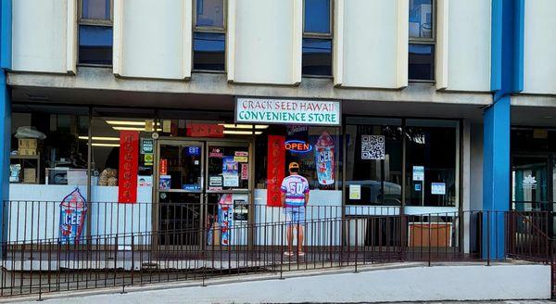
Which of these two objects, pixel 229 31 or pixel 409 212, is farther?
pixel 409 212

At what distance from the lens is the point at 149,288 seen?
29.1 ft

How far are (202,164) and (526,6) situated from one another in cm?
691

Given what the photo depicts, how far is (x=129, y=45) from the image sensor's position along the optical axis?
33.6 ft

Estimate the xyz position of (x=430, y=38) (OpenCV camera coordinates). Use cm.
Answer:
(287, -214, 1108)

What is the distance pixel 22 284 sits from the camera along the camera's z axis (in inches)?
374

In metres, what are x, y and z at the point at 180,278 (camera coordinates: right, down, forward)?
(-1.58, 2.05, 9.52)

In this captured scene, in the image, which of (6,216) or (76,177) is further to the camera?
(76,177)

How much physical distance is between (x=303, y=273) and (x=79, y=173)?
17.4 ft

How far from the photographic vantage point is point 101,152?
11922 mm

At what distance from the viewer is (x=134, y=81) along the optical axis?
1023 centimetres

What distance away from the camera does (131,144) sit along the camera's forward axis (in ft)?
39.3

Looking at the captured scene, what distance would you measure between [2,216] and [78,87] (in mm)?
2495

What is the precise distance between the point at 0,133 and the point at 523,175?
1124 centimetres

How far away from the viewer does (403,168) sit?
41.1ft

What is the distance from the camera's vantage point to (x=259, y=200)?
1216cm

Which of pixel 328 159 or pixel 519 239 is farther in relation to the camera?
pixel 328 159

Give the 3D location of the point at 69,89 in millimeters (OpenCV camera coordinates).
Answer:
(-3606, -1084, 10195)

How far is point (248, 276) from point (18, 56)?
5.37 meters

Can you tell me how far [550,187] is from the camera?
13688mm

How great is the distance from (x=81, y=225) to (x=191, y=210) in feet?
7.34
